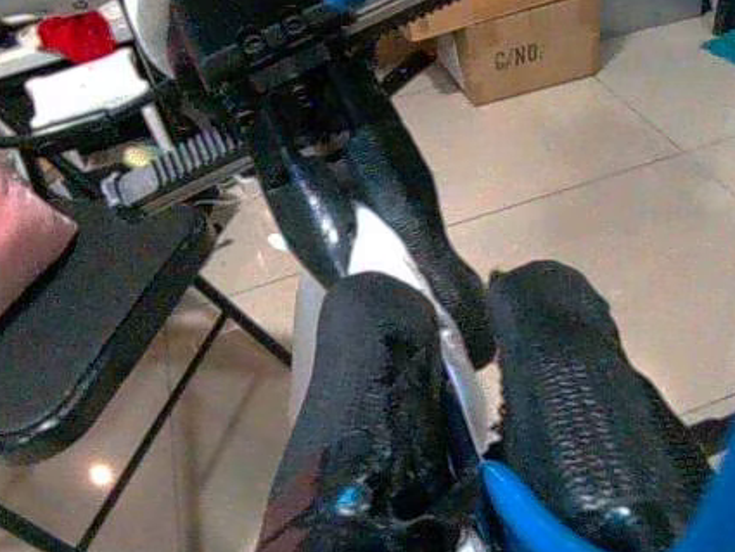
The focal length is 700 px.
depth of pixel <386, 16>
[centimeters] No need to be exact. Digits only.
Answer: 17
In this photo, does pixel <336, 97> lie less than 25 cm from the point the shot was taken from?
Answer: Yes
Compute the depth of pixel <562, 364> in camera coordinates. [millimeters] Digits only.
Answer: 71
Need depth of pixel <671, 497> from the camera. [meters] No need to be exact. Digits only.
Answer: 0.06
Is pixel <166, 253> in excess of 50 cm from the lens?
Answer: Yes
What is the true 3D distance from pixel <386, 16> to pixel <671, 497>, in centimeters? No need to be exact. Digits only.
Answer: 14
